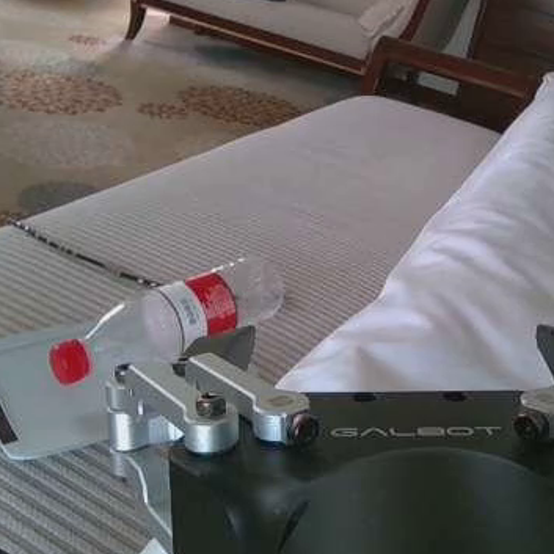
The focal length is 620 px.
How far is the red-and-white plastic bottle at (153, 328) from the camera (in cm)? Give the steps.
Physical size ≈ 22.1 cm
Opposite edges: (54, 372), (278, 274)
Size in pixels = √((278 - 54)² + (372 - 274)²) = 244 px
Distance = focal length · physical size / size in pixels = 620 · 22.1 / 244 = 56.2 cm
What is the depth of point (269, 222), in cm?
85.2
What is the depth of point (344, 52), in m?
3.054
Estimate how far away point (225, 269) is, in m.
0.590
